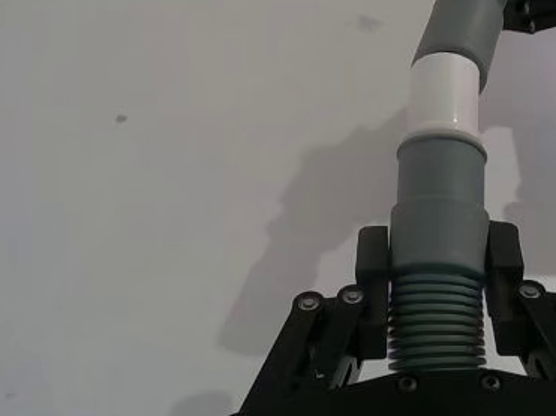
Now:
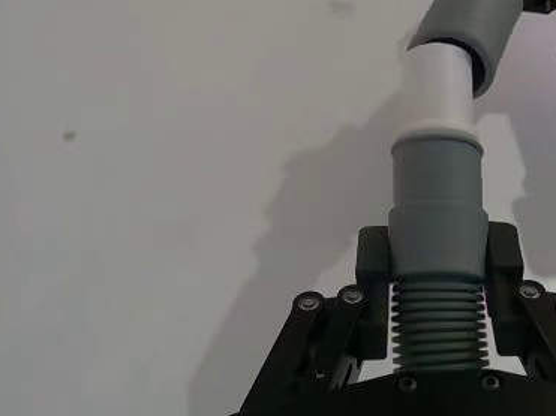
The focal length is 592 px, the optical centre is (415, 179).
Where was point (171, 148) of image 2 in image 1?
[204, 137]
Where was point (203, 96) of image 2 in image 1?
[237, 94]
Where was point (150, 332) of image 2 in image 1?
[168, 290]
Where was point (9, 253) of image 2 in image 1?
[59, 213]
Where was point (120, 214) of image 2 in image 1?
[154, 189]
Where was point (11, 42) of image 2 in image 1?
[80, 38]
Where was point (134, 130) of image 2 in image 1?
[174, 119]
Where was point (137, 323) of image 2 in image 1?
[157, 281]
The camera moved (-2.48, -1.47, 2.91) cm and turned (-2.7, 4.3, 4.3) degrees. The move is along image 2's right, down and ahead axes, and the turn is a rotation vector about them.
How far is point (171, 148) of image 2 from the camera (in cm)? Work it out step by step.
Match in image 1: (204, 137)
Lens distortion: small
With the camera's turn undone = (204, 137) rotated by (2.7, -4.3, -4.3) degrees = (148, 125)
Parallax in x = 148 − 171 = -23 px
Pixels from centre = 148 − 415 = -267 px
Depth = (focal length × move right − pixels from centre × move ahead) ÷ parallax = (592 × (-2.48) − (-267) × 2.91) ÷ (-23) = (-1468.16 − (-776.97)) ÷ (-23) = -691.19 ÷ (-23) = 30.1 cm
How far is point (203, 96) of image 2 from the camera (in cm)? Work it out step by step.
Match in image 1: (237, 94)
Lens distortion: small
With the camera's turn undone = (237, 94) rotated by (2.7, -4.3, -4.3) degrees = (179, 78)
Parallax in x = 179 − 203 = -24 px
Pixels from centre = 179 − 415 = -236 px
Depth = (focal length × move right − pixels from centre × move ahead) ÷ parallax = (592 × (-2.48) − (-236) × 2.91) ÷ (-24) = (-1468.16 − (-686.76)) ÷ (-24) = -781.4 ÷ (-24) = 32.6 cm
